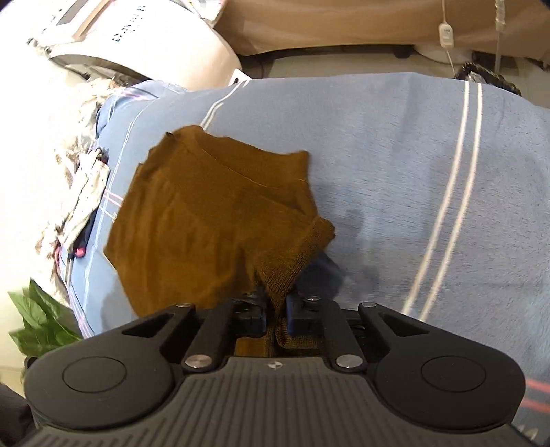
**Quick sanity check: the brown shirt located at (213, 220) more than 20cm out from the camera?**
Yes

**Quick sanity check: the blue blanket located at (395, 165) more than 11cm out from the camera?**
Yes

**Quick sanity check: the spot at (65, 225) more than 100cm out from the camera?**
No

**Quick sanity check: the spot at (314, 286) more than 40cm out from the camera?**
No

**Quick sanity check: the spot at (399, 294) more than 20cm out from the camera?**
No

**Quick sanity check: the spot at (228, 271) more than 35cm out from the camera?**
No

